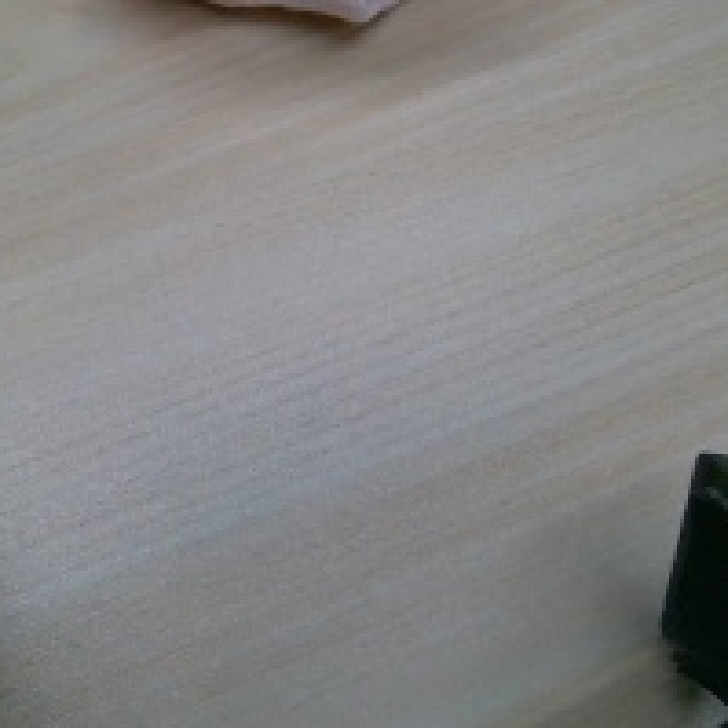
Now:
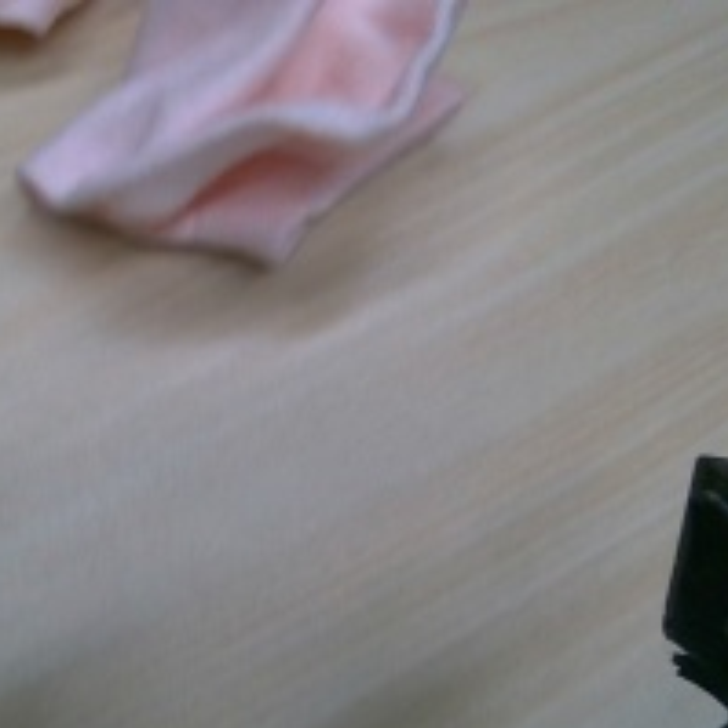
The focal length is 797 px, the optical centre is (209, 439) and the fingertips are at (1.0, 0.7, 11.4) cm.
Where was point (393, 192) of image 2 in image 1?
out of view
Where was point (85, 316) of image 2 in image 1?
[151, 77]
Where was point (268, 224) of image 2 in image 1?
out of view
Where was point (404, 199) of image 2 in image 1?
out of view
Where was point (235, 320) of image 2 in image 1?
[312, 87]
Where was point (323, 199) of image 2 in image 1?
out of view
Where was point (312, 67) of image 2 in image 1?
out of view
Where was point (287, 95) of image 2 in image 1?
out of view
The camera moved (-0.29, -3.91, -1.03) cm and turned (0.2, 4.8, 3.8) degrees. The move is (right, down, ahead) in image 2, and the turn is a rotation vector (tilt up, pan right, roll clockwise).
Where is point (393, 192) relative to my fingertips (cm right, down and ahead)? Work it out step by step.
Same point in image 1: out of view, so can't triangulate
Depth ≈ 16.5 cm
Right of the camera = (x − centre x) × depth ÷ focal length = (393 − 209) × 16.5 ÷ 797 = 3.8 cm
Down from the camera = (y − centre y) × depth ÷ focal length = (192 − 439) × 16.5 ÷ 797 = -5.1 cm
From the fingertips = (right, down, depth) − fingertips = (3.8, -5.1, 16.5) − (1.0, 0.7, 11.4) = (2.8, -5.8, 5.1) cm
Between the fingers? no
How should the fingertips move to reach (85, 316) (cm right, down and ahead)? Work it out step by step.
Same point in image 1: (151, 77)
Lens distortion: small
Corrected for the turn = (151, 77) rotated by (-0.2, -4.8, -3.8) degrees = (59, 83)
Disparity in y = 83 − 316 = -233 px
Pixels from centre = 83 − 439 = -356 px
Depth = (focal length × move down − pixels from centre × move ahead) ÷ disparity = (797 × (-3.91) − (-356) × (-1.03)) ÷ (-233) = (-3116.27 − 366.68) ÷ (-233) = -3482.95 ÷ (-233) = 14.9 cm
Right of the camera = (x − centre x) × depth ÷ focal length = (85 − 209) × 14.9 ÷ 797 = -2.3 cm
Down from the camera = (y − centre y) × depth ÷ focal length = (316 − 439) × 14.9 ÷ 797 = -2.3 cm
From the fingertips = (right, down, depth) − fingertips = (-2.3, -2.3, 14.9) − (1.0, 0.7, 11.4) = (-3.3, -3.0, 3.5) cm
Between the fingers? no
